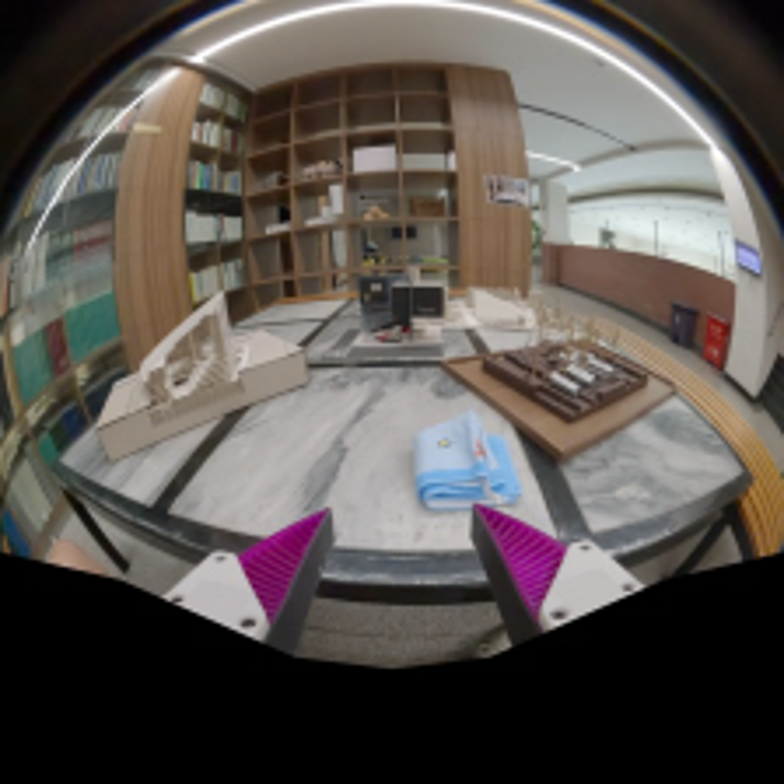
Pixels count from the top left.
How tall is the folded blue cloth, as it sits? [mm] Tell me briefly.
I'd say 61 millimeters.

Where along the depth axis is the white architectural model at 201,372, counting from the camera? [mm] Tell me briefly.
Its depth is about 559 millimeters.

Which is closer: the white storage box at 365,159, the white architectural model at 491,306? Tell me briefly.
The white architectural model, by the look of it.

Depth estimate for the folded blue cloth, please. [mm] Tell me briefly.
Estimated at 386 millimeters.

